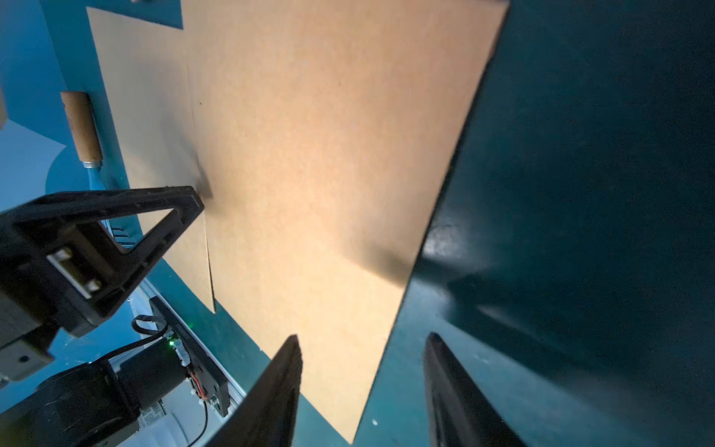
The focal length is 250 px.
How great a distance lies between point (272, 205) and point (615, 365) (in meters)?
0.155

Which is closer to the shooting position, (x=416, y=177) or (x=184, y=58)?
(x=416, y=177)

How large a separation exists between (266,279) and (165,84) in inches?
5.97

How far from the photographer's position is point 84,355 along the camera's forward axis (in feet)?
1.716

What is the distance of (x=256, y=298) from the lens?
0.639 ft

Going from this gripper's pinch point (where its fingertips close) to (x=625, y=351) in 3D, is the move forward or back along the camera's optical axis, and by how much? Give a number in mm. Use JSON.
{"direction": "back", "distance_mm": 22}

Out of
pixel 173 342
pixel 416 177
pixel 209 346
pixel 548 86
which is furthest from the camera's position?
pixel 173 342

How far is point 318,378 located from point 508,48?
0.197 meters

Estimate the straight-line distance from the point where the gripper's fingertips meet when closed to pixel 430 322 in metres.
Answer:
0.035

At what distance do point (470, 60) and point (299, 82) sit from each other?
0.236 ft

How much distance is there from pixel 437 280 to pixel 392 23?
90 mm

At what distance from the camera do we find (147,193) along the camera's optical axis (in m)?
0.165

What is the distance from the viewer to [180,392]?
49.4 centimetres

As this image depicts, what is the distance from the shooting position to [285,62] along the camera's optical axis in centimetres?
11.3

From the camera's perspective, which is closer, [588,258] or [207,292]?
[588,258]

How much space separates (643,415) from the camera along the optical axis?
0.247 feet

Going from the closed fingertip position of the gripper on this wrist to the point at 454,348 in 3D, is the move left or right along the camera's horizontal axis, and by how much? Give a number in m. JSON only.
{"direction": "right", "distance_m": 0.040}

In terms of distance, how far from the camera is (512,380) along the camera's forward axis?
3.76 inches

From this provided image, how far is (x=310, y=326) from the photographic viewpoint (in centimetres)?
16.3

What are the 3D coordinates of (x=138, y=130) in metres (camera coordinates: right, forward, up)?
(-0.211, 0.240, 0.069)

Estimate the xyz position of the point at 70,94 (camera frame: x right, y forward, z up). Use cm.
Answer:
(-35.3, 30.7, 13.0)

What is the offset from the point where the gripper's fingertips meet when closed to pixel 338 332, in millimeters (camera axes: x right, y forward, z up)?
(-12, 53, -17)

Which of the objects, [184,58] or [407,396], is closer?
[407,396]

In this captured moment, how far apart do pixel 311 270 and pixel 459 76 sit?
0.114 meters

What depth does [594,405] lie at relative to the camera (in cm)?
8.2

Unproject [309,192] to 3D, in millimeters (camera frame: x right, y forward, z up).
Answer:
(-25, 128, 8)

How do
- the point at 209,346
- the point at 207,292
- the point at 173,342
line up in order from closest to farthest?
the point at 207,292 → the point at 209,346 → the point at 173,342
